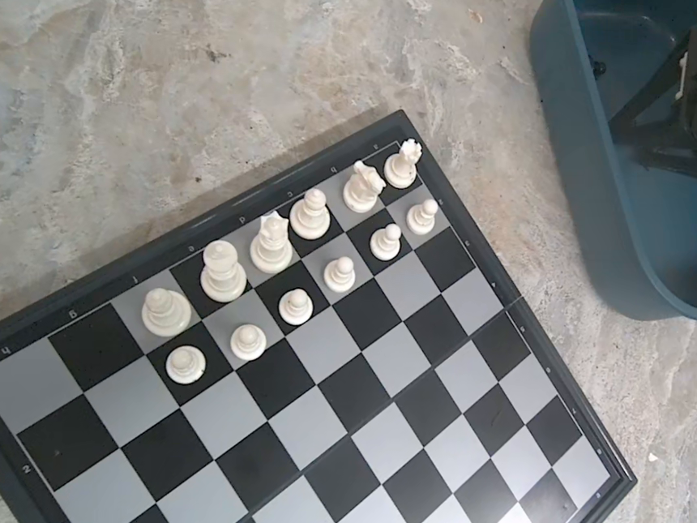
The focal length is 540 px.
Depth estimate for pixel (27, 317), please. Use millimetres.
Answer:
Approximately 266 mm
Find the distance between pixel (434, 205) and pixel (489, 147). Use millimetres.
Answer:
Approximately 93 mm
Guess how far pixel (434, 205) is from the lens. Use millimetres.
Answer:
Approximately 290 mm
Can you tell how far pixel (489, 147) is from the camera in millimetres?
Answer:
Approximately 356 mm
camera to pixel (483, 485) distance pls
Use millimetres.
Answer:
Approximately 276 mm
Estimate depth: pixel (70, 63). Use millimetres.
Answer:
Approximately 322 mm
